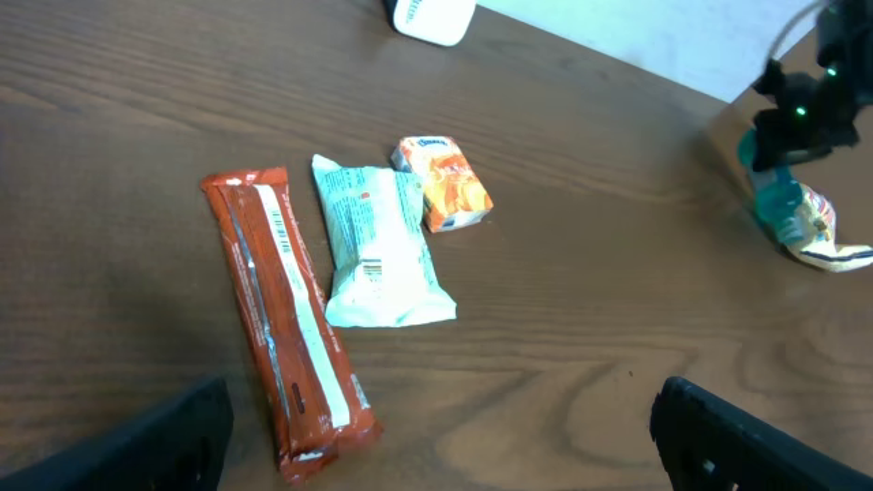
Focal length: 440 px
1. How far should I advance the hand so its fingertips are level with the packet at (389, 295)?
14.1 cm
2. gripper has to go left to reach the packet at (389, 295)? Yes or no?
yes
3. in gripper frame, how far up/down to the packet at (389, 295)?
down by 6.2 cm
